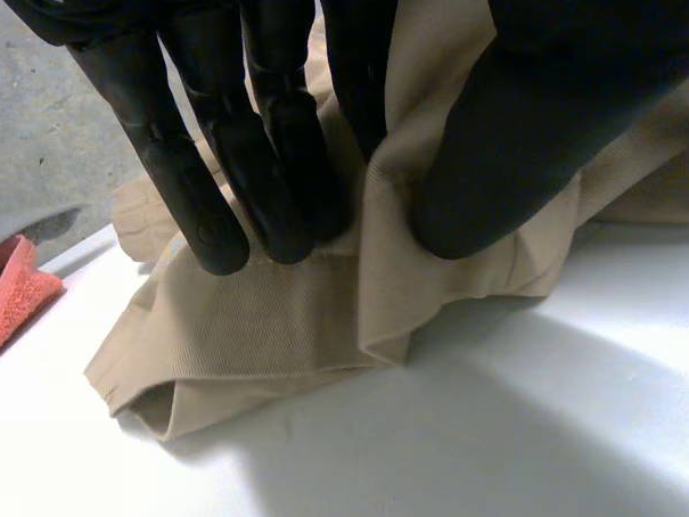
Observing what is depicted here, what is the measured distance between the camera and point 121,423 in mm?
170

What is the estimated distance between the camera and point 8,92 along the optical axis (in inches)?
19.05

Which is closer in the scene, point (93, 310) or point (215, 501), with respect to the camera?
point (215, 501)

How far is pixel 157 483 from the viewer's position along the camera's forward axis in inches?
5.36

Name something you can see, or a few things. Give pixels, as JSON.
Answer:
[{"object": "tan cloth", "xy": [398, 270]}]

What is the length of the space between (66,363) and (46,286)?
0.125m

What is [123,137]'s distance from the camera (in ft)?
1.794

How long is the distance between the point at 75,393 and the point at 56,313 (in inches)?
5.50

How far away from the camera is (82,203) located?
0.542m

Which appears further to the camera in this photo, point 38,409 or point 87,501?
point 38,409

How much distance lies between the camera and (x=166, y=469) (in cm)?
14.0

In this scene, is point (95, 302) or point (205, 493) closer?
point (205, 493)

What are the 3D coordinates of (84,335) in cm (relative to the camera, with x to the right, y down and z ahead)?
(-15.2, 4.5, 25.8)

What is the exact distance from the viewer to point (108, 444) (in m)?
0.161

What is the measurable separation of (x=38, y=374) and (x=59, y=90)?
399mm

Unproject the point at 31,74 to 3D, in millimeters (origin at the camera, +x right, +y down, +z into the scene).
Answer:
(-347, -204, 489)

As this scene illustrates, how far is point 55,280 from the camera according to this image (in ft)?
1.122

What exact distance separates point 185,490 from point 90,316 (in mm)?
193
